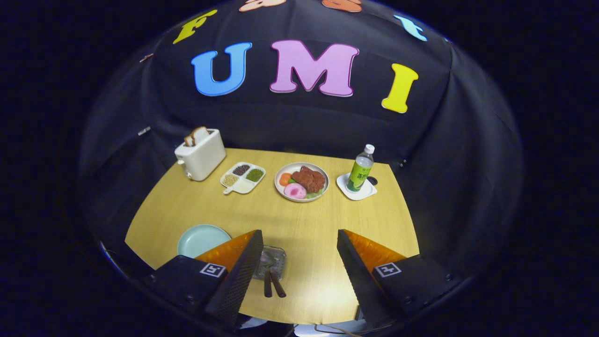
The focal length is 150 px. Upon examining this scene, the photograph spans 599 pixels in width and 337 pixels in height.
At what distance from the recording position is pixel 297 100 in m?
0.573

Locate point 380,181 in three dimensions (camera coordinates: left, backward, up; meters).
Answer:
(-0.333, -0.610, -0.035)

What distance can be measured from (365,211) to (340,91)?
0.539 m

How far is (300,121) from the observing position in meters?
0.651

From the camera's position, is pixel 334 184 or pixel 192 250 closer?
pixel 192 250

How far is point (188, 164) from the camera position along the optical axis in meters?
0.484

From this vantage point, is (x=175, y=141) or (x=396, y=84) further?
(x=175, y=141)

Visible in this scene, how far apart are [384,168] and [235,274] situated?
0.772 metres

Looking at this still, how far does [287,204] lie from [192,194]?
40.3 centimetres

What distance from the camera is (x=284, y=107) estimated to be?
602 millimetres

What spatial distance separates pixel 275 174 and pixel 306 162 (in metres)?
0.163

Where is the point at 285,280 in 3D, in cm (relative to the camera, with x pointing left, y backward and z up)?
(4.6, -29.8, -30.8)

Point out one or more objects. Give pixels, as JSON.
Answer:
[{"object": "wire cutlery holder", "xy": [270, 262]}]

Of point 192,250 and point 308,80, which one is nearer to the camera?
point 192,250

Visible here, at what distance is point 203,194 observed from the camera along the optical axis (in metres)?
0.515

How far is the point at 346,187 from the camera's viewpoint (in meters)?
0.558

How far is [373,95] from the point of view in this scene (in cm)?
51.8

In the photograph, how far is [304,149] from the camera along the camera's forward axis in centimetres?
77.0
